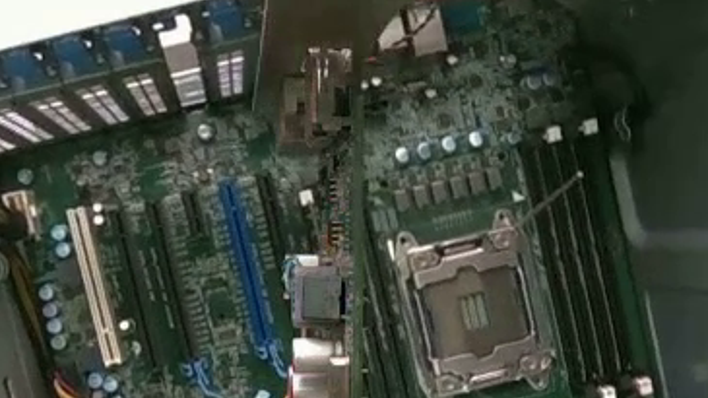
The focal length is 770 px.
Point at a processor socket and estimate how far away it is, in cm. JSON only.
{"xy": [478, 319], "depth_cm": 41.6}
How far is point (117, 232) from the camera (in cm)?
41.1
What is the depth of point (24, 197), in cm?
39.1
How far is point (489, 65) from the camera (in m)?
0.41
